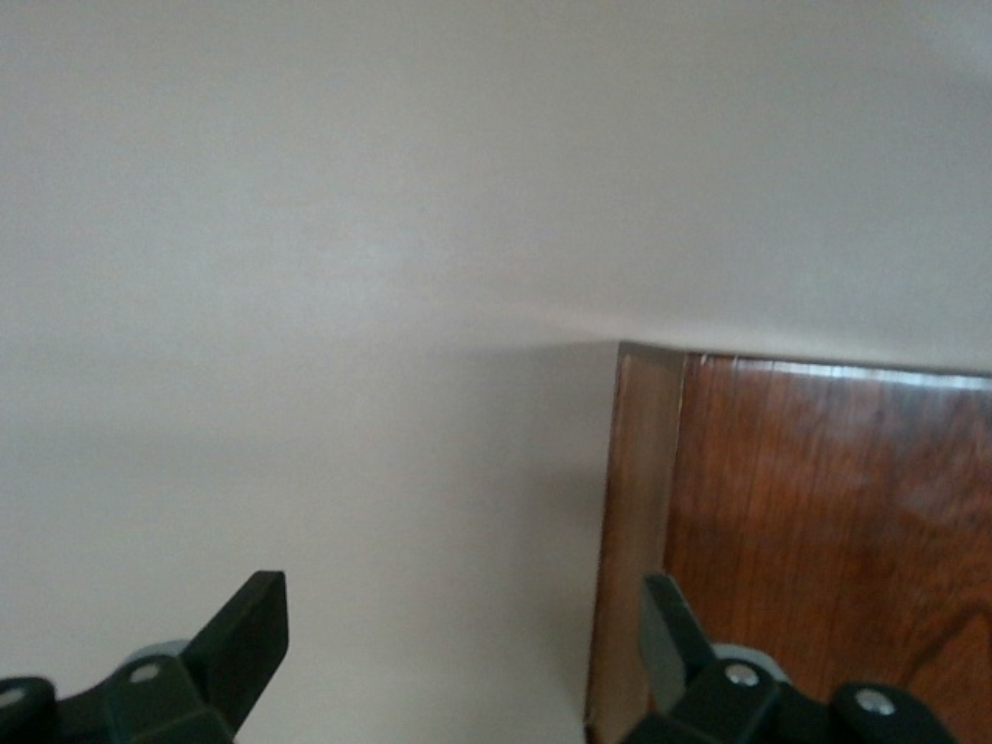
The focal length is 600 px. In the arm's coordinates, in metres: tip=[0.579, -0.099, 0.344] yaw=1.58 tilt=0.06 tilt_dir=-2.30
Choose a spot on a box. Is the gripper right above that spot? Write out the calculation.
Box: at (806, 543)
Spot straight below the gripper: (507, 431)
Gap right in the image ≈ 0.156 m
Gap up in the image ≈ -0.028 m
Image right, in the arm's axes = (cos(yaw), sin(yaw)) = (cos(1.58), sin(1.58)) = (-0.009, 1.000)
Image up, in the arm's axes = (-sin(yaw), cos(yaw)) = (-1.000, -0.009)
Move = gap right × image right + gap up × image up = 0.156 × (-0.009, 1.000) + (-0.028) × (-1.000, -0.009) = (0.027, 0.156) m
New position = tip + move = (0.579, -0.099) + (0.027, 0.156) = (0.606, 0.057) m
Distance to move = √(0.027² + 0.156²) = 0.158 m
Lined up (within 0.02 m)? 0.158 ≥ 0.02, so no
